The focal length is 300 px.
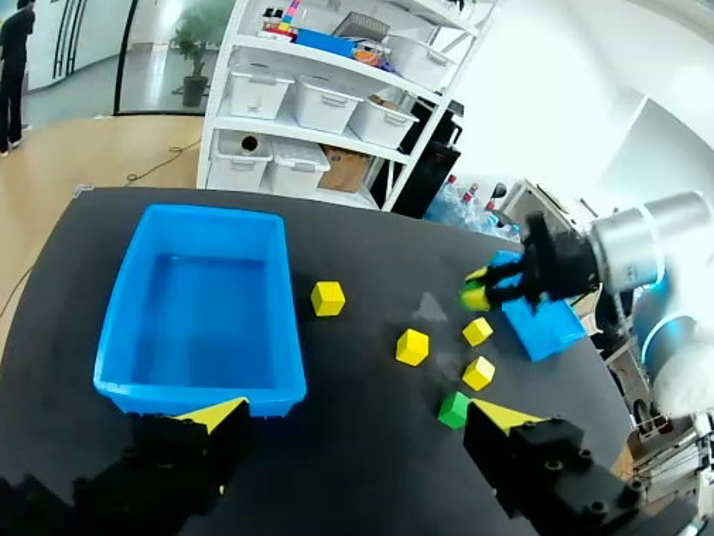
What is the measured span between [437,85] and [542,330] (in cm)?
140.2

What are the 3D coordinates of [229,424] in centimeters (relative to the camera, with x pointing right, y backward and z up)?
(-4.1, -7.9, -4.9)

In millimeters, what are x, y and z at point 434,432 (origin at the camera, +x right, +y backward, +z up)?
(90, -296, -186)

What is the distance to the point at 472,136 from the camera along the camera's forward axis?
2060 millimetres

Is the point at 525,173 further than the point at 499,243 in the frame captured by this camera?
Yes

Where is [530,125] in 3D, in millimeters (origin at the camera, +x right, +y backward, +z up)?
(1484, -2043, 1272)

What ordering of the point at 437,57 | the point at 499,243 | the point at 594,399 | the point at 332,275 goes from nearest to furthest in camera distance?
the point at 332,275 < the point at 594,399 < the point at 499,243 < the point at 437,57

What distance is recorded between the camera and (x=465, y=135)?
2.043 m

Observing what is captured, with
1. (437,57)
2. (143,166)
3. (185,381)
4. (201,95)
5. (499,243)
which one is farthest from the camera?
(201,95)

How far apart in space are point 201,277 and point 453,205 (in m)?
1.828

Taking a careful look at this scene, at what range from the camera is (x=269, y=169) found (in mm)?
1522

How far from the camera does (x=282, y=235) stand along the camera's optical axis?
327 millimetres

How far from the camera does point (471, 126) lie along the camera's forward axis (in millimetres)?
2000

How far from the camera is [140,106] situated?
2025mm

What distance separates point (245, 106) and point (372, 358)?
1.327 metres

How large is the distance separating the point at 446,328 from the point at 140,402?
1.327 ft

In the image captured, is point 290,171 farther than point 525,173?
No

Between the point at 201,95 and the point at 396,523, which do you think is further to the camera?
the point at 201,95

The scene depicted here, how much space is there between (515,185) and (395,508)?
9.332 feet

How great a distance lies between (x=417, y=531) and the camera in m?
0.200

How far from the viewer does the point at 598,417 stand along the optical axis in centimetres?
42.5

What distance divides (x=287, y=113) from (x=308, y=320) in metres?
1.409

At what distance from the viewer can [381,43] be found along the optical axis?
1.224 meters
